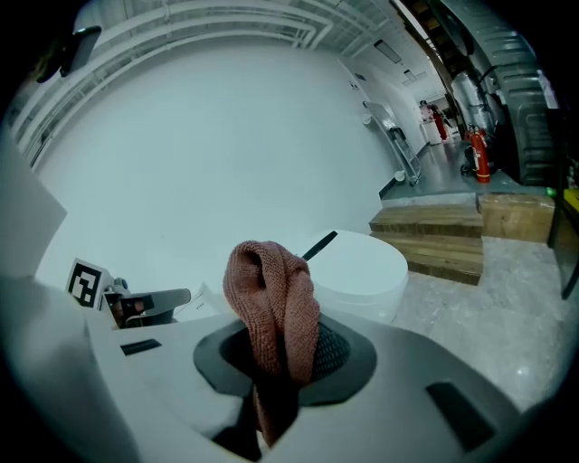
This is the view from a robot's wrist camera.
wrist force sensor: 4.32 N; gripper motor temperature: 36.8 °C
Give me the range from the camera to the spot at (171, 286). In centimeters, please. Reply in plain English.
In camera coordinates, the spot at (171, 286) has a depth of 64.5 centimeters.

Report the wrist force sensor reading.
4.32 N

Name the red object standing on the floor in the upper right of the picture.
A fire extinguisher

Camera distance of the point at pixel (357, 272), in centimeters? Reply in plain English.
From the lens, the point at pixel (357, 272) is about 51.2 centimeters away.

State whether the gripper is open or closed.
Closed, on a cloth

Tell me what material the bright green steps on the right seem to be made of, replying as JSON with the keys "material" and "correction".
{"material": "wood", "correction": "The steps are brown, not bright green."}

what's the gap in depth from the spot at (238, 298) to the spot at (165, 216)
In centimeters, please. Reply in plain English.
The distance from the camera to the spot at (165, 216) minus the distance to the spot at (238, 298) comes out to 55.4 centimeters.

